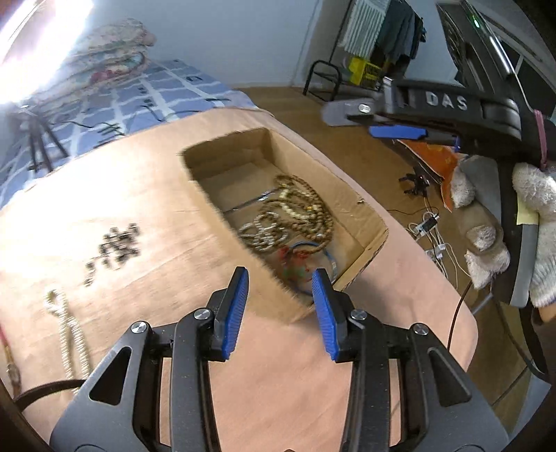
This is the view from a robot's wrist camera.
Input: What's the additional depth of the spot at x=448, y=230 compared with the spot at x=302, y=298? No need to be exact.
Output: The spot at x=448, y=230 is farther by 72cm.
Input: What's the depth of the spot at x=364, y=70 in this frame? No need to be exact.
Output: 155cm from the camera.
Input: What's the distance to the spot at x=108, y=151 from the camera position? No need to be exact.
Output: Close to 32cm.
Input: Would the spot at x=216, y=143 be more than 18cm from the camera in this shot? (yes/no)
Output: yes
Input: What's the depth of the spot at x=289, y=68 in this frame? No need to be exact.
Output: It's about 167cm away.
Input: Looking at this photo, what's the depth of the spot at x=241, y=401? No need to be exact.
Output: Maybe 15cm.
